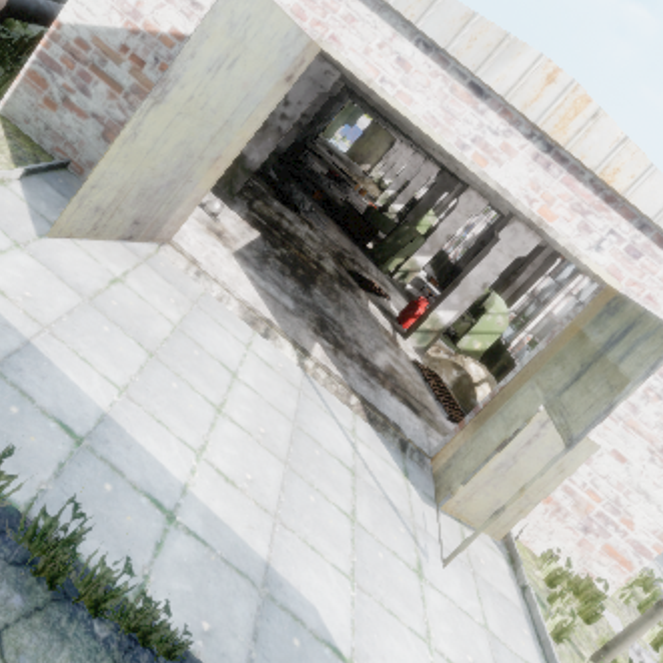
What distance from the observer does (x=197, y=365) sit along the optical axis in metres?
7.98

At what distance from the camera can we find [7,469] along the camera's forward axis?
4726 mm

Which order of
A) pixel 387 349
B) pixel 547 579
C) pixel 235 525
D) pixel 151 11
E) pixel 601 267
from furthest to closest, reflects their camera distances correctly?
pixel 387 349 > pixel 547 579 > pixel 601 267 > pixel 151 11 > pixel 235 525

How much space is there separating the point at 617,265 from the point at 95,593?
8369mm

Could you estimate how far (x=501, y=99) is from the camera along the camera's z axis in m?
9.06

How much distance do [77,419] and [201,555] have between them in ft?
5.14

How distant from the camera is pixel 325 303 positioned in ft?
45.3

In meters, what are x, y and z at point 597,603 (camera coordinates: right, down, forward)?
(3.93, 3.96, 11.08)

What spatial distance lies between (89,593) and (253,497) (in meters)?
2.48

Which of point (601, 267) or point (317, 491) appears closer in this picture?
point (317, 491)

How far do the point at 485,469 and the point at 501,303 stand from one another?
10.4 m

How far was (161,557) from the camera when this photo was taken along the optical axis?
5287mm

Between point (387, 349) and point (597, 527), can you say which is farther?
point (387, 349)

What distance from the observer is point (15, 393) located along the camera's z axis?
5.32 metres

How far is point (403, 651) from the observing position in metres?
6.81

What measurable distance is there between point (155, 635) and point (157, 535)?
970mm

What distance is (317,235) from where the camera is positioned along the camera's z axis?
1889 centimetres

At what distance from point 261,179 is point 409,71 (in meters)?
11.2

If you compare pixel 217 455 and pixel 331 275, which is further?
pixel 331 275

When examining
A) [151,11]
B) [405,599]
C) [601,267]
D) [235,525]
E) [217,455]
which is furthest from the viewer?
[601,267]

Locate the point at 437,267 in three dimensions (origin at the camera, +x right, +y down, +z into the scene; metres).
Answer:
(4.93, -3.25, 31.18)

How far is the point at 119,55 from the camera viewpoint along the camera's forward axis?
9014mm

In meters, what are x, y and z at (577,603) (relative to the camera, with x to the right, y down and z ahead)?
(3.68, 4.02, 11.19)
